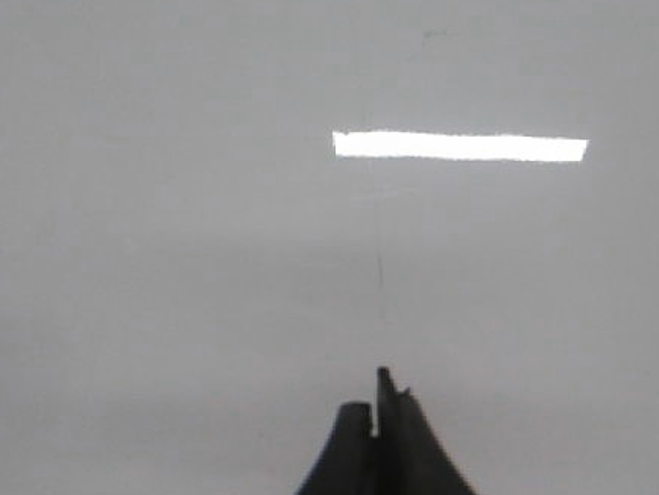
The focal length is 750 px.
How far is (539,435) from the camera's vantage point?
305 mm

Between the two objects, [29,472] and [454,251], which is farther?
[29,472]

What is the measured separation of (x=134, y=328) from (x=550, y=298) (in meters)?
0.17

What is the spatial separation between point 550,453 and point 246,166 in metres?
0.17

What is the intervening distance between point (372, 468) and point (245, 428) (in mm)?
238

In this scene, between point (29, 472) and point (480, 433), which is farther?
point (29, 472)

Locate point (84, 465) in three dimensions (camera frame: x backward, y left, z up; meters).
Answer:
(-0.329, 0.105, -0.094)

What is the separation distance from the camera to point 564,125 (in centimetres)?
29.9

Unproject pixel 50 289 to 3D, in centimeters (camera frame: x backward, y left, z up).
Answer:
(-32.4, 11.7, -1.8)

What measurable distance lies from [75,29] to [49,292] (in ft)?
0.36

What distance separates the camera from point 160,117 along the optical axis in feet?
1.04

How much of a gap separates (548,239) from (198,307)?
148 millimetres

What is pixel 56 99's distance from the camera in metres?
0.32

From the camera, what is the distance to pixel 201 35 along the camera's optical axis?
0.31m

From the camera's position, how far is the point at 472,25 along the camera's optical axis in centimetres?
30.1

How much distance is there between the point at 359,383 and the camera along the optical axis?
0.31 meters

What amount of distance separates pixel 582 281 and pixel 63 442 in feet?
0.75

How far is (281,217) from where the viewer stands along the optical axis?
0.31 metres

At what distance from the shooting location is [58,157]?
321mm

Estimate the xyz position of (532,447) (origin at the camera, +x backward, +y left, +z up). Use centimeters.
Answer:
(-30.6, -8.4, -8.3)

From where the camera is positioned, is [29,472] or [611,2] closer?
[611,2]
